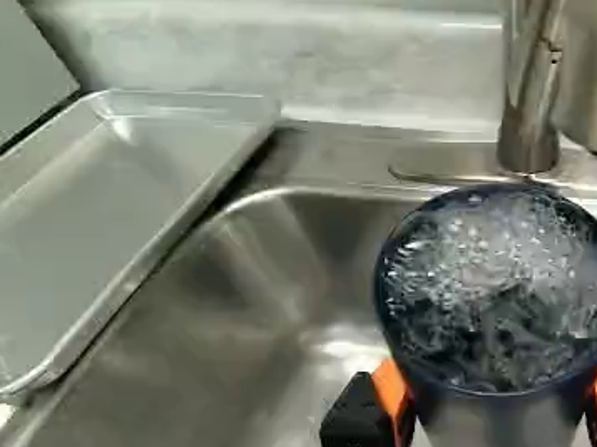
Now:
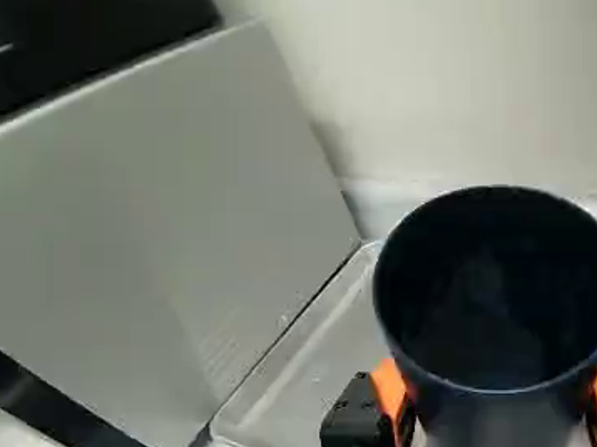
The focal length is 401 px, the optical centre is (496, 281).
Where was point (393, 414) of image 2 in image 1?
on the gripper
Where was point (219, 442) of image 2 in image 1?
out of view
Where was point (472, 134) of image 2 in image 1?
out of view
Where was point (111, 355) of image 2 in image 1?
out of view
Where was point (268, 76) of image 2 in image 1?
out of view
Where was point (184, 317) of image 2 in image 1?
out of view
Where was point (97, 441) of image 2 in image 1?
out of view
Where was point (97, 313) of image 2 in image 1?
out of view
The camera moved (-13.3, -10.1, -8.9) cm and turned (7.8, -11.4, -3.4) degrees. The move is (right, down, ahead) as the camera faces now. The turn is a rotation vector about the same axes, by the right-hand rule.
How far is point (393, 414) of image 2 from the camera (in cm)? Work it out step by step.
Same point in image 1: it moves with the camera, so can't triangulate
Depth ≈ 14.0 cm
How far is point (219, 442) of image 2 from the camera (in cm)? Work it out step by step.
Same point in image 1: out of view, so can't triangulate
Depth ≈ 41.9 cm
